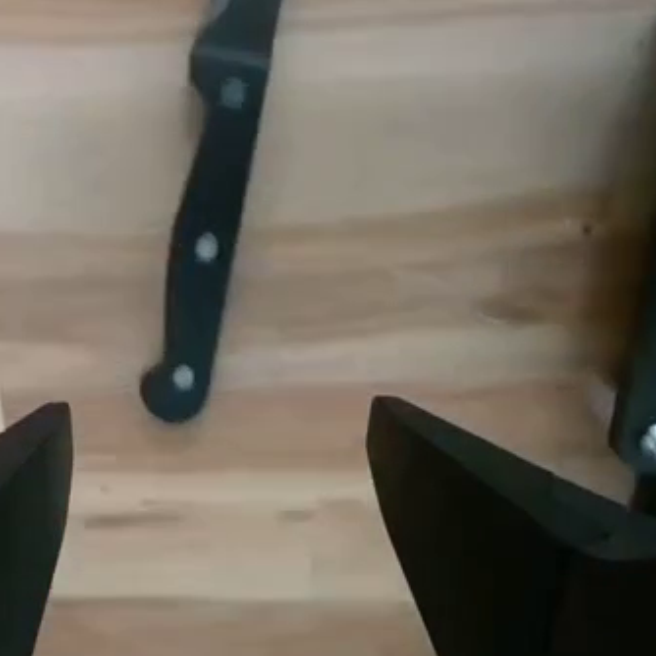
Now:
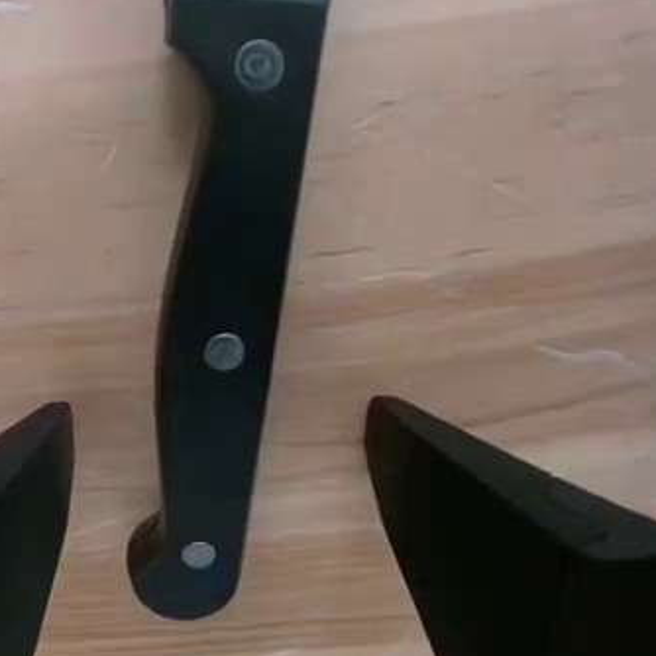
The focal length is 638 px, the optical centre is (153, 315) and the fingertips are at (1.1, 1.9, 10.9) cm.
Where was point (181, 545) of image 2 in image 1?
[173, 369]
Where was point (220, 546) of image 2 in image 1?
[197, 374]
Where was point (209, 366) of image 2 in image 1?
[198, 253]
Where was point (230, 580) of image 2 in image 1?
[201, 397]
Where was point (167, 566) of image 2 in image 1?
[163, 386]
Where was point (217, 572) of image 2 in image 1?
[193, 393]
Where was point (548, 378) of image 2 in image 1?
[395, 290]
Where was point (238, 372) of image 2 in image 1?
[214, 264]
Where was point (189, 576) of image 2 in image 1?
[176, 391]
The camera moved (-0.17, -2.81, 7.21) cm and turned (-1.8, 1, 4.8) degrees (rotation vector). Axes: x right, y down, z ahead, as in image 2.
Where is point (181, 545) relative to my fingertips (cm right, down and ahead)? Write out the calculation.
Match in image 1: (173, 369)
Lens distortion: small
Without the rotation = (173, 369) rotated by (1.8, -1, -4.8) degrees = (165, 347)
Parallax in y = 347 - 545 = -198 px
Pixels from centre = 347 - 315 = 32 px
Depth = (focal length * move down - pixels from centre * move ahead) / parallax = (638 * (-2.81) - 32 * 7.21) / (-198) = (-1792.78 - 230.72) / (-198) = -2023.5 / (-198) = 10.2 cm
Right of the camera = (x - centre x) * depth / focal length = (181 - 153) * 10.2 / 638 = 0.4 cm
Down from the camera = (y - centre y) * depth / focal length = (545 - 315) * 10.2 / 638 = 3.7 cm
From the fingertips = (right, down, depth) - fingertips = (0.4, 3.7, 10.2) - (1.1, 1.9, 10.9) = (-0.7, 1.8, -0.7) cm
Is that point where the fingertips would close? maybe
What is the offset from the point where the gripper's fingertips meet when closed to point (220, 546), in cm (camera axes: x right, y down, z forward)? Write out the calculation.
Match in image 1: (197, 374)
Lens distortion: small
Without the rotation = (197, 374) rotated by (1.8, -1, -4.8) degrees = (190, 350)
Parallax in y = 350 - 546 = -196 px
Pixels from centre = 350 - 315 = 35 px
Depth = (focal length * move down - pixels from centre * move ahead) / parallax = (638 * (-2.81) - 35 * 7.21) / (-196) = (-1792.78 - 252.35) / (-196) = -2045.13 / (-196) = 10.4 cm
Right of the camera = (x - centre x) * depth / focal length = (220 - 153) * 10.4 / 638 = 1.1 cm
Down from the camera = (y - centre y) * depth / focal length = (546 - 315) * 10.4 / 638 = 3.8 cm
From the fingertips = (right, down, depth) - fingertips = (1.1, 3.8, 10.4) - (1.1, 1.9, 10.9) = (0.0, 1.9, -0.5) cm
Is that point where the fingertips would close? maybe
